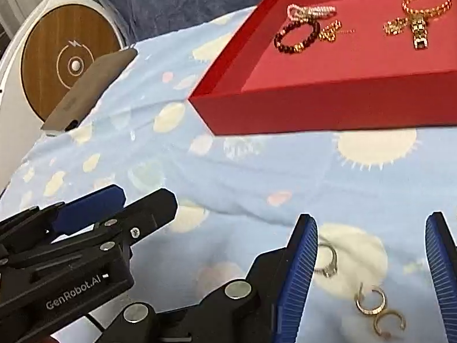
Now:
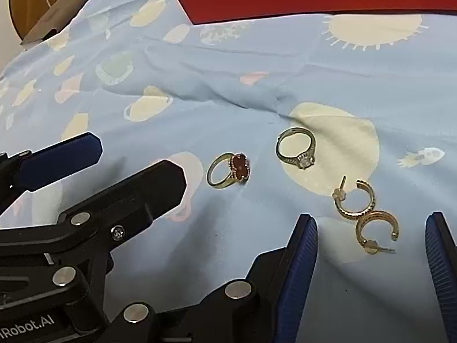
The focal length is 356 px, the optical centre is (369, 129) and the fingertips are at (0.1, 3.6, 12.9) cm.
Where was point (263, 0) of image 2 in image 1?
[277, 118]
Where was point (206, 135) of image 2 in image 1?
[243, 246]
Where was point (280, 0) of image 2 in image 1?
[292, 118]
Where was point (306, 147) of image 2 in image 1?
[330, 260]
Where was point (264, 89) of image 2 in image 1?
[290, 210]
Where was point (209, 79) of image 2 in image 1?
[240, 198]
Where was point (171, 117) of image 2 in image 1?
[210, 230]
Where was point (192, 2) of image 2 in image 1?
[211, 117]
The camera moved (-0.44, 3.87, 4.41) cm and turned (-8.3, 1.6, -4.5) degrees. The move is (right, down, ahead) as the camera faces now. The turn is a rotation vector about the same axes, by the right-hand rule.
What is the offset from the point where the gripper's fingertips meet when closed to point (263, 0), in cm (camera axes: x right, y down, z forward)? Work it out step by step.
Match in image 1: (277, 118)
Lens distortion: too large to triangulate
Depth by eye ~ 23.6 cm
Right of the camera ~ -7.6 cm
Down from the camera ~ -9.2 cm
Offset = (right, down, depth) - fingertips = (-7.6, -9.2, 23.6) - (0.1, 3.6, 12.9) = (-7.7, -12.8, 10.7) cm
Would closing now pinch that exact spot? no
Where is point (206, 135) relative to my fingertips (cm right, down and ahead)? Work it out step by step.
Match in image 1: (243, 246)
Lens distortion: too large to triangulate
Depth by eye ~ 18.8 cm
Right of the camera ~ -9.3 cm
Down from the camera ~ 0.3 cm
Offset = (right, down, depth) - fingertips = (-9.3, 0.3, 18.8) - (0.1, 3.6, 12.9) = (-9.4, -3.3, 5.9) cm
Would closing now pinch that exact spot? no
